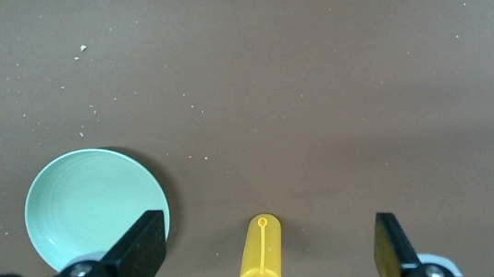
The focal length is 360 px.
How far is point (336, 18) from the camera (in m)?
0.494
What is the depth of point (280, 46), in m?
0.497
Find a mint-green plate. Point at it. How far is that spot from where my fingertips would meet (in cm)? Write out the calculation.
Where the fingertips would meet: pixel (274, 220), depth ≈ 16.4 cm
Mint-green plate: pixel (86, 198), depth ≈ 50.7 cm
Ahead = object depth − fingertip depth = 50.7 − 16.4 = 34.3 cm
Right of the fingertips ≈ -29.1 cm
Down from the fingertips ≈ 9.6 cm
Straight-line distance = √(ahead² + right² + down²) = √(34.3² + (-29.1)² + 9.6²) = 46.0 cm
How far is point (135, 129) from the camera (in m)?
0.506
